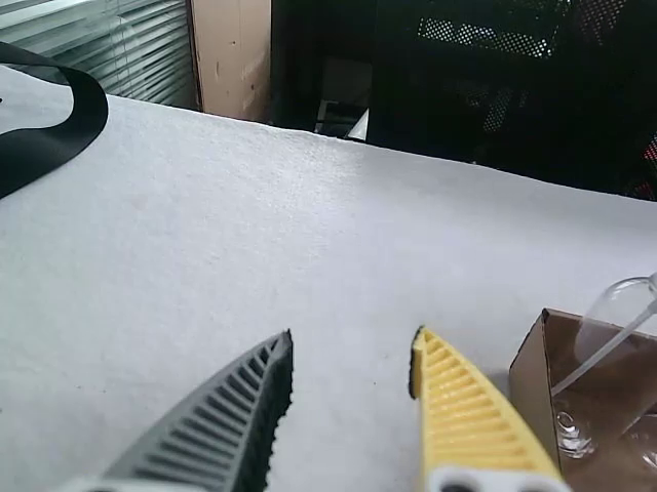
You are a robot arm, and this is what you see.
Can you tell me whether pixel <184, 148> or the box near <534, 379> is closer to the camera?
The box near <534, 379>, I think.

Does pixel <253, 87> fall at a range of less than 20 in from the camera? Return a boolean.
false

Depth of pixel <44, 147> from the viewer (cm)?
The camera is 38.4 cm from pixel <44, 147>.

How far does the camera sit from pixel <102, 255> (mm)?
About 313 mm from the camera.

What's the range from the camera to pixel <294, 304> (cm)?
It's about 29.7 cm away.

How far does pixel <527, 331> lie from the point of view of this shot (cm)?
Approximately 29.9 cm.

